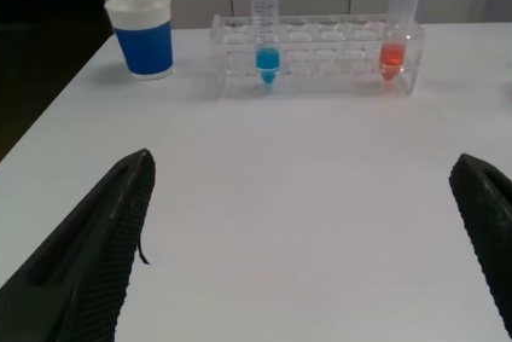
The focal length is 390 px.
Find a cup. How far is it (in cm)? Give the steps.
Pixel: (150, 51)
Edge pixels: (117, 37), (171, 34)
Apparent size = √((171 - 117)² + (37 - 34)²) = 54 px
True size ≈ 6.4 cm
Depth = focal length · true size / apparent size = 390 · 6.4 / 54 = 46.2 cm
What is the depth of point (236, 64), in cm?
44.9
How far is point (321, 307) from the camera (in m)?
0.255
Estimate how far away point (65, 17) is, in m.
3.045
